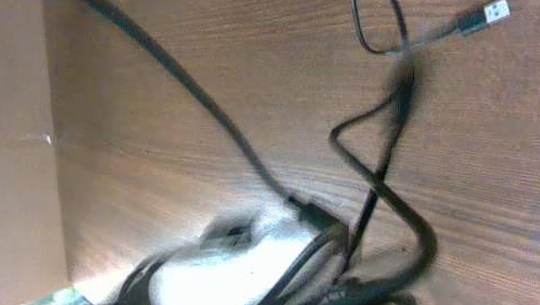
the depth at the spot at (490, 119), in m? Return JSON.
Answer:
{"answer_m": 0.263}
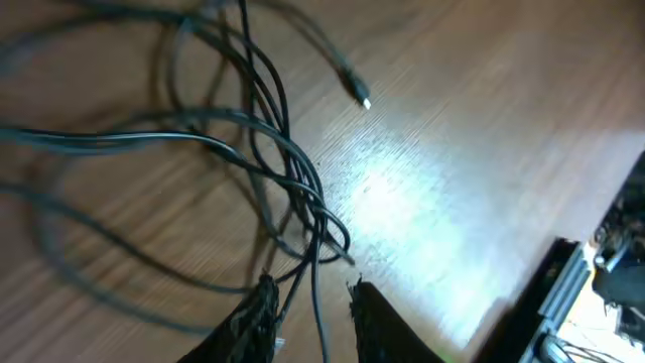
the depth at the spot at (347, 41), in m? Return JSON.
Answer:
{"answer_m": 0.223}
